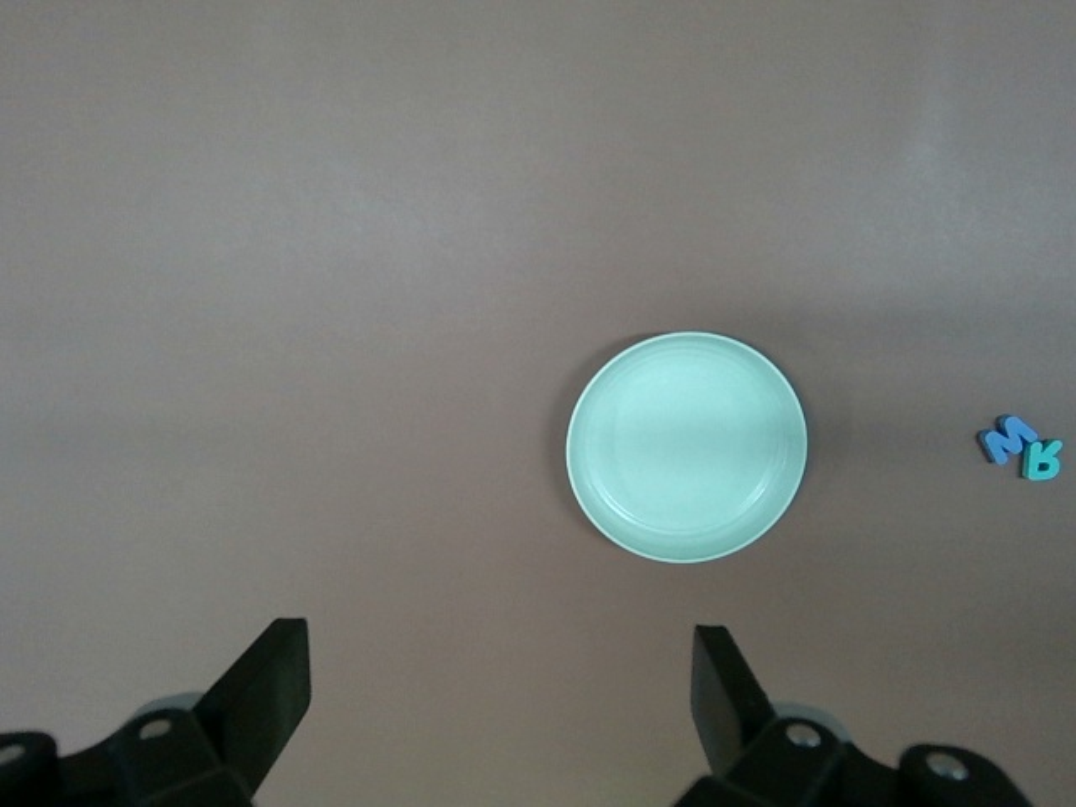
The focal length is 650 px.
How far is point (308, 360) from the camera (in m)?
0.568
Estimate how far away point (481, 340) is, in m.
0.558
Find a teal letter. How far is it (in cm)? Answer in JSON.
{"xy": [1039, 454], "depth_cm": 55.0}
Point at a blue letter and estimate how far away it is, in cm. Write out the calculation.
Pixel: (1014, 432)
Edges: (986, 453), (1024, 423)
Size in pixels = √((1024 - 986)² + (453 - 423)²) = 48 px
Actual size ≈ 3.9 cm
Distance = focal length · actual size / size in pixels = 650 · 3.9 / 48 = 52.8 cm
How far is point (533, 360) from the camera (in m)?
0.559
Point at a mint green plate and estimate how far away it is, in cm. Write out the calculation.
Pixel: (690, 429)
Edges: (567, 448), (806, 448)
Size in pixels = 806 - 567 = 239 px
Actual size ≈ 19.9 cm
Distance = focal length · actual size / size in pixels = 650 · 19.9 / 239 = 54.1 cm
